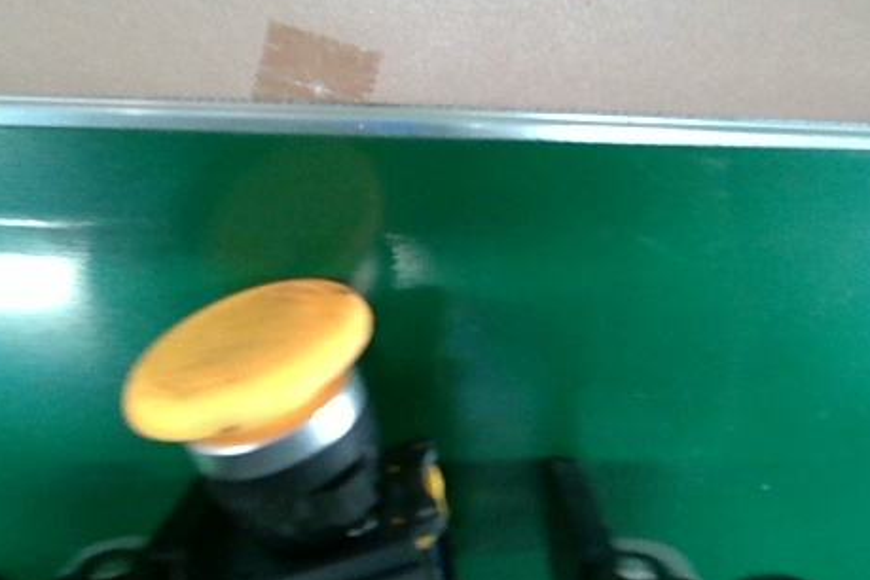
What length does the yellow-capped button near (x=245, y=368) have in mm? 42mm.
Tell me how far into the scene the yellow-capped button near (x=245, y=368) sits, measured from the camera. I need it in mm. About 118mm.
